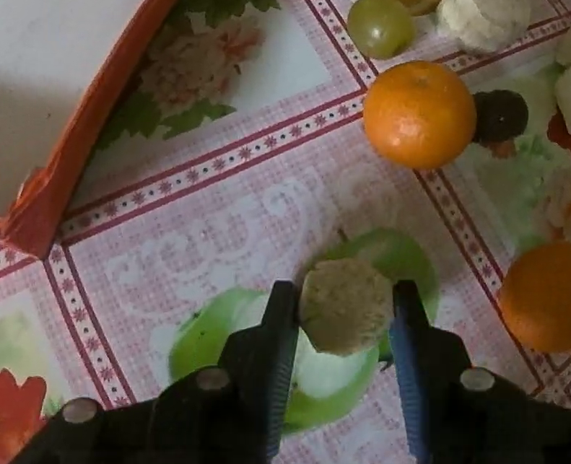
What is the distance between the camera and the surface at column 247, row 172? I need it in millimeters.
Estimated at 137 mm.

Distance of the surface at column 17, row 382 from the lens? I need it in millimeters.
The depth is 111 mm.

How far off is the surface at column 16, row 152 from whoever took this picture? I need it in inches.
Estimated at 4.8 in.

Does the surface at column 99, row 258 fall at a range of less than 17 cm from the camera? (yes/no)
Yes.

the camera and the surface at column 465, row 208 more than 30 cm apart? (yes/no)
No.

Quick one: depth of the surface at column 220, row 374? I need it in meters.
Roughly 0.084 m from the viewpoint.

